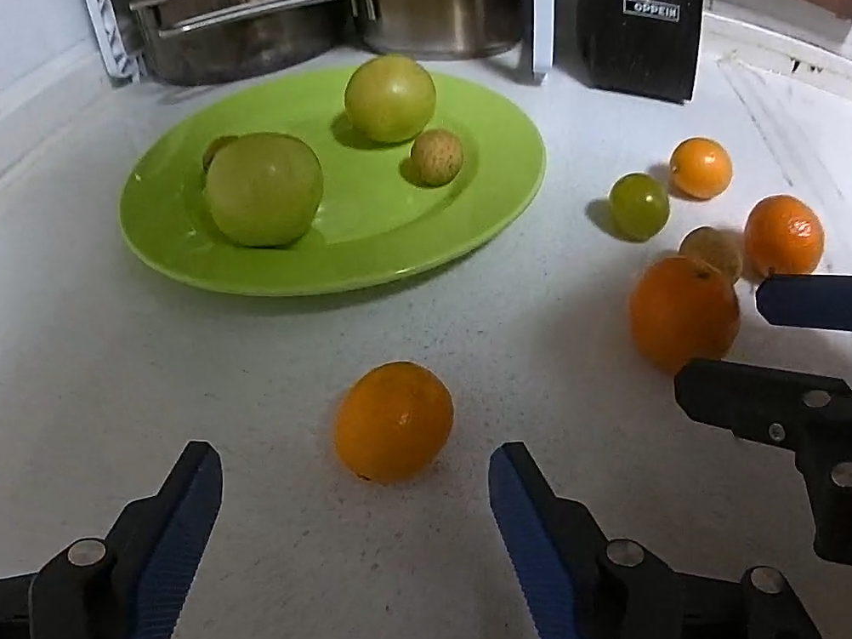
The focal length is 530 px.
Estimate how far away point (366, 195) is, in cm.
25.0
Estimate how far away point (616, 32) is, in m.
0.297
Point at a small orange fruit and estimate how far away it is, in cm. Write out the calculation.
Location: (395, 416)
Edge pixels: (356, 474), (429, 371)
Span in pixels = √((429 − 356)² + (474 − 371)²) = 126 px
Physical span ≈ 3.5 cm
Distance = focal length × physical span / span in pixels = 530 × 3.5 / 126 = 14.7 cm
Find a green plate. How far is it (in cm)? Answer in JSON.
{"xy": [382, 228], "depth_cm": 22.8}
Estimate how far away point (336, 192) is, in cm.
25.4
